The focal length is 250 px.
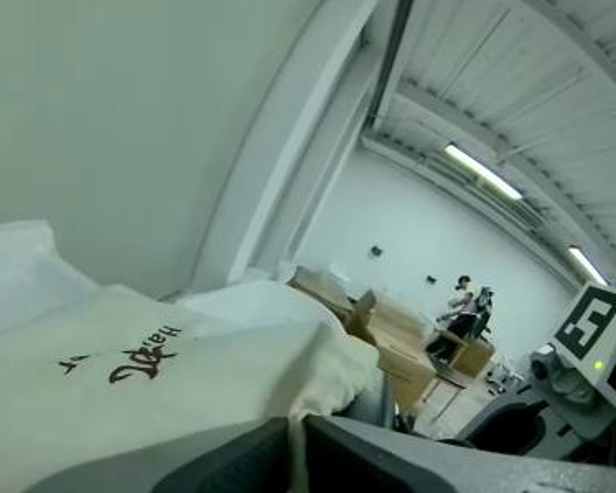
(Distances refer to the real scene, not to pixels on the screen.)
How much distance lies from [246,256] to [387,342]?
1185 mm

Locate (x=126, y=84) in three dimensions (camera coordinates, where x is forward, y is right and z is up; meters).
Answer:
(0.401, -0.354, 0.341)

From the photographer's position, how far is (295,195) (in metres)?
2.04

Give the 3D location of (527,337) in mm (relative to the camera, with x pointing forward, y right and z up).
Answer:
(3947, 4557, -1656)

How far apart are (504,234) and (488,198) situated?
1005 mm

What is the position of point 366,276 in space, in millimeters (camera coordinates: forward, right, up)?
(4290, 1028, -505)

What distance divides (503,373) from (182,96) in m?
5.36

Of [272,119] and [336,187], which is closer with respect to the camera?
[272,119]

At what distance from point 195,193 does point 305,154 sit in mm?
1343

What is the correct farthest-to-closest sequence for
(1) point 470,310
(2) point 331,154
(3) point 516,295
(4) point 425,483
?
(3) point 516,295
(1) point 470,310
(2) point 331,154
(4) point 425,483

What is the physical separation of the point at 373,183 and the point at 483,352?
3.26 metres

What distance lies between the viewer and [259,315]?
1517 mm

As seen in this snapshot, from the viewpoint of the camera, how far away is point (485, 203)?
3.61 metres

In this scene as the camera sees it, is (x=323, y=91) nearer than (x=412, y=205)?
Yes

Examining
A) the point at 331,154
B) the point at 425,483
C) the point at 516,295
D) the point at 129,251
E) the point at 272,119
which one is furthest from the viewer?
the point at 516,295

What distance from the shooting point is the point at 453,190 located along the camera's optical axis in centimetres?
373.3

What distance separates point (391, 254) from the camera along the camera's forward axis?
422.5 cm

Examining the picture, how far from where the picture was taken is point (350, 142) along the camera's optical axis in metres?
2.87

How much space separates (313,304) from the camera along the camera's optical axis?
157.8 cm

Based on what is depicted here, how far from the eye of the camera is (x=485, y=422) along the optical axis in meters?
0.15

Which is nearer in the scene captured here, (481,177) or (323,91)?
(323,91)

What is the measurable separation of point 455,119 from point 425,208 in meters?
1.78

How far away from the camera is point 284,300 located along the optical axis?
61.54 inches
